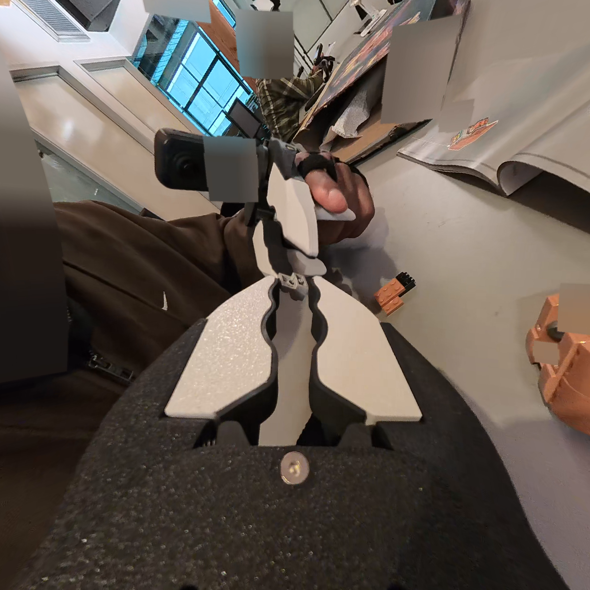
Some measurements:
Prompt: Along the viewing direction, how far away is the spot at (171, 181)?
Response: Around 8.2 in.

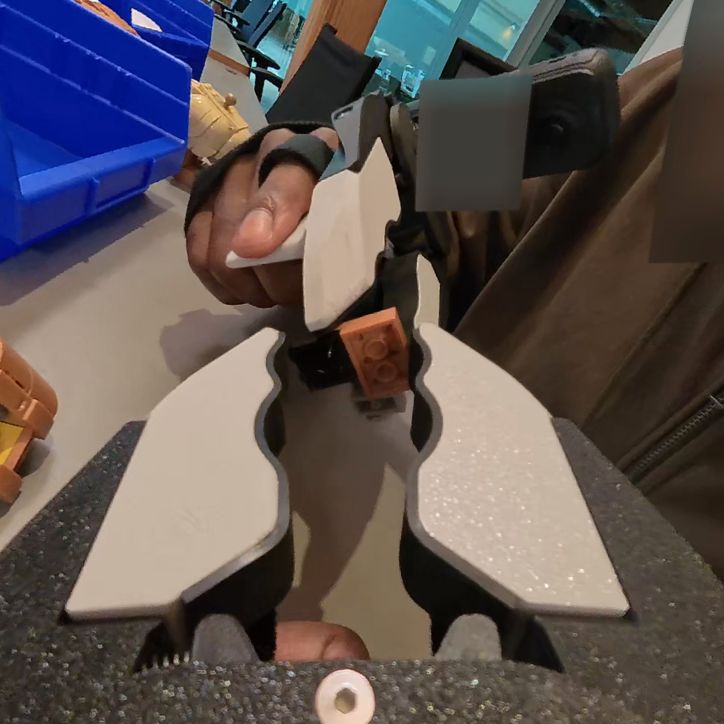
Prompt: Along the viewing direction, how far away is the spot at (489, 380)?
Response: Around 4.1 in.

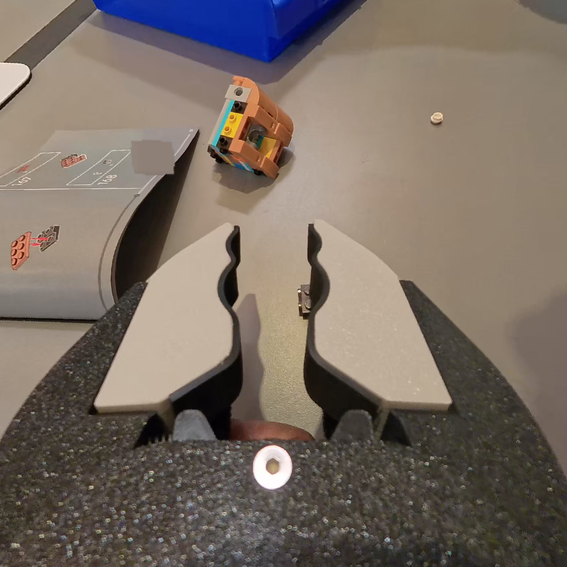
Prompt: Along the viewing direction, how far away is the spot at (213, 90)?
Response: Around 10.5 in.

